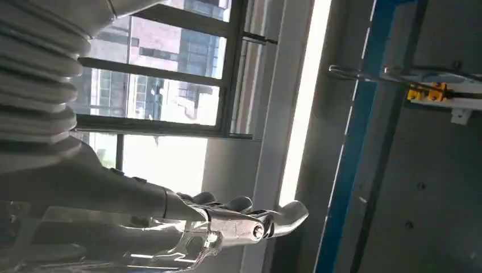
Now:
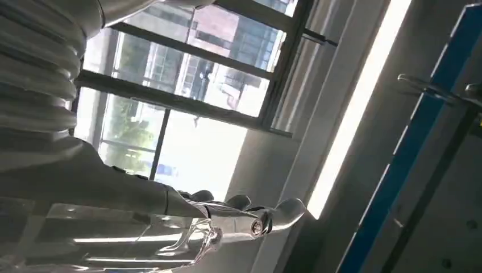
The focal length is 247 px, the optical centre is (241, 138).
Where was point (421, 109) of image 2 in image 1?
[359, 92]
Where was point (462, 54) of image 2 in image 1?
[382, 38]
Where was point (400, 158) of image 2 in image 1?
[351, 140]
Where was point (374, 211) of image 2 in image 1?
[339, 193]
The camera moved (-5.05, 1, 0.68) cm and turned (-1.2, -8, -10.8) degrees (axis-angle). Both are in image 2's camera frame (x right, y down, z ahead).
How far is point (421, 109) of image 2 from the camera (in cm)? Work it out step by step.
In image 1: (359, 92)
Lens distortion: small
Corrected for the turn = (359, 92) rotated by (1.2, 8, 10.8) degrees = (413, 111)
Shift in x = 413 - 421 = -8 px, too small to triangulate
Depth by eye ~ 154.2 cm
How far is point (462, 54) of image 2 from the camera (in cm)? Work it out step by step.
In image 1: (382, 38)
Lens distortion: small
Corrected for the turn = (382, 38) rotated by (1.2, 8, 10.8) degrees = (453, 56)
Shift in x = 453 - 462 = -9 px, too small to triangulate
Depth by eye ~ 143.3 cm
